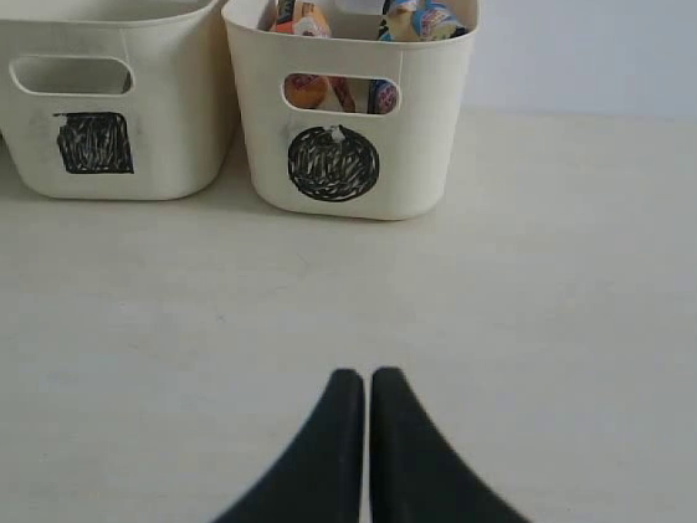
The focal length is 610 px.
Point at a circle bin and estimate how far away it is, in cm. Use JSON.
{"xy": [352, 137], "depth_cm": 43.1}
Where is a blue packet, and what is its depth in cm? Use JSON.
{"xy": [415, 6], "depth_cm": 49.3}
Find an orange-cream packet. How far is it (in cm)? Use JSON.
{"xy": [300, 13], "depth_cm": 49.0}
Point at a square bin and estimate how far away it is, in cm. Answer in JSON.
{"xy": [96, 112], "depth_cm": 41.9}
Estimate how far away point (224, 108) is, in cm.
49.5
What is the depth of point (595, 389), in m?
0.35
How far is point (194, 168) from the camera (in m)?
0.48
